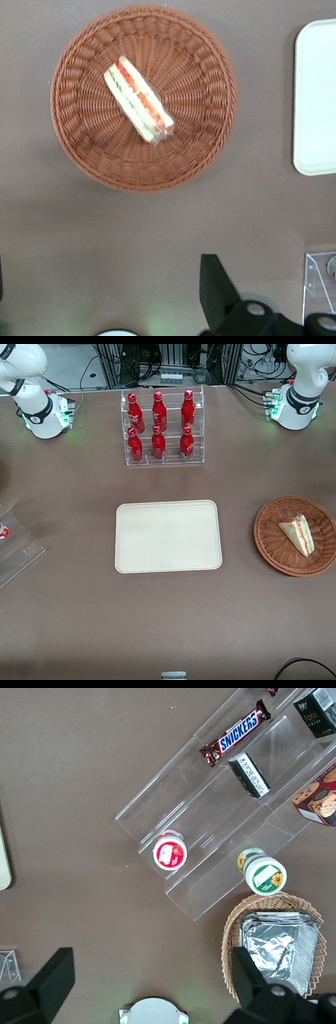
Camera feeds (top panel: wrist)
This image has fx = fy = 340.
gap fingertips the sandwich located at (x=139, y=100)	351 millimeters
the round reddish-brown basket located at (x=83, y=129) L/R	Left
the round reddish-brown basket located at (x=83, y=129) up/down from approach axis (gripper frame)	19 millimeters up
